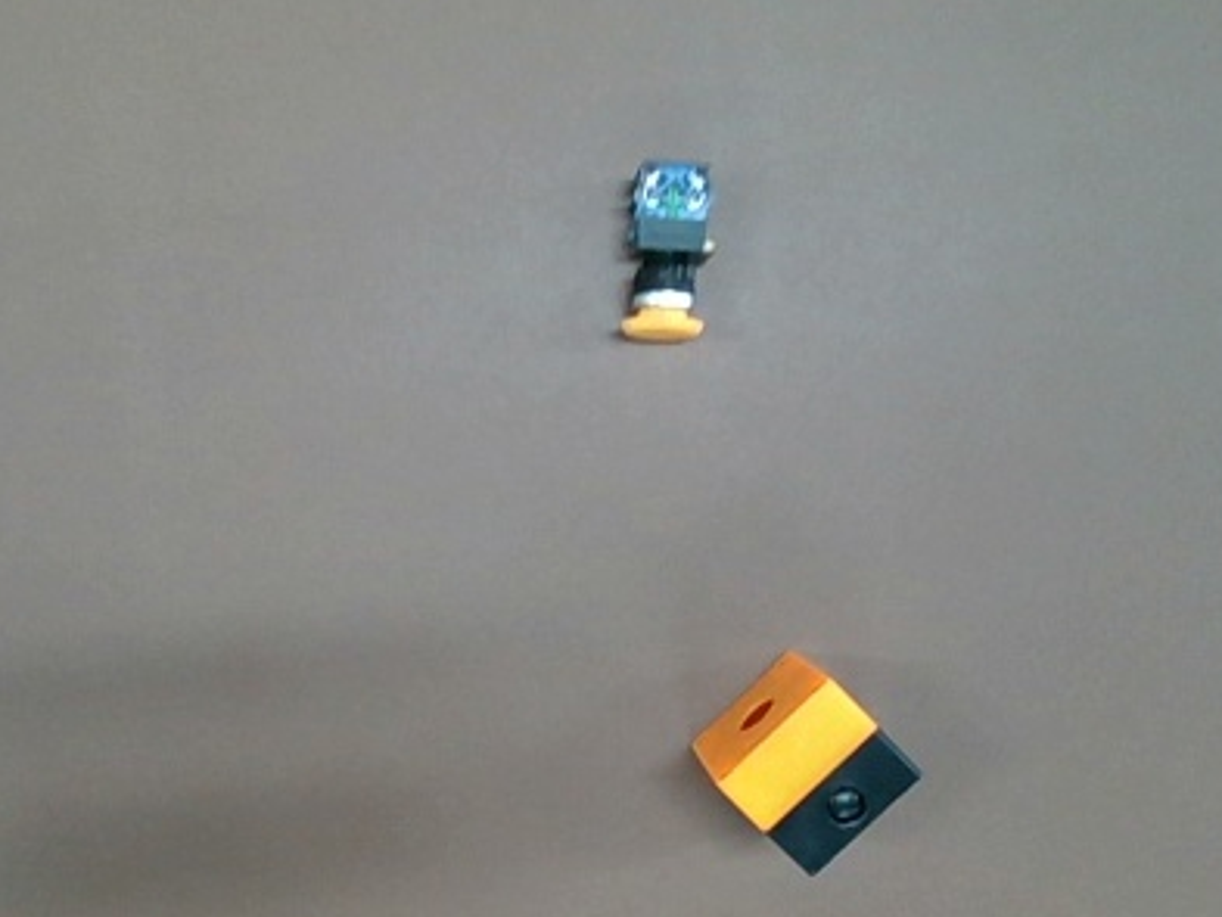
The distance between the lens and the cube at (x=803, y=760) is 55.2 centimetres.
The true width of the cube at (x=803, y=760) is 8.7 centimetres.
